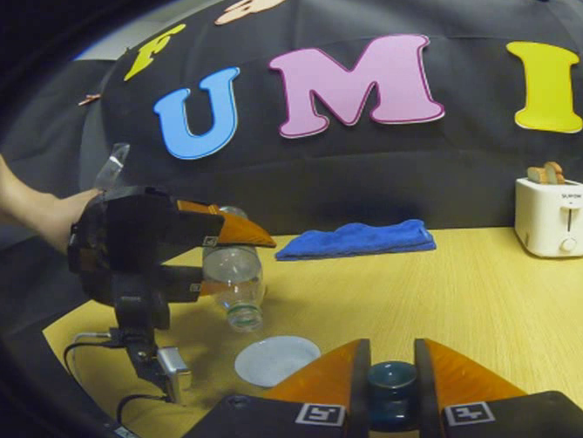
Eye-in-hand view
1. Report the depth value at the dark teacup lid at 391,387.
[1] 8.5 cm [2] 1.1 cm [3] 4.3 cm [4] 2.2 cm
[1] 8.5 cm
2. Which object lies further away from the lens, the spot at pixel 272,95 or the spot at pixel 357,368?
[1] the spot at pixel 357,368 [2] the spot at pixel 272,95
[2] the spot at pixel 272,95
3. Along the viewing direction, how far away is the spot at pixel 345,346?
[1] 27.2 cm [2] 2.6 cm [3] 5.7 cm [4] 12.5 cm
[4] 12.5 cm
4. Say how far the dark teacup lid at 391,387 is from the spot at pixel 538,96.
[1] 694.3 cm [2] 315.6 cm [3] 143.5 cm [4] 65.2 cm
[4] 65.2 cm
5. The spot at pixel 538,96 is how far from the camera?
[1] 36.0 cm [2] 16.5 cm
[1] 36.0 cm
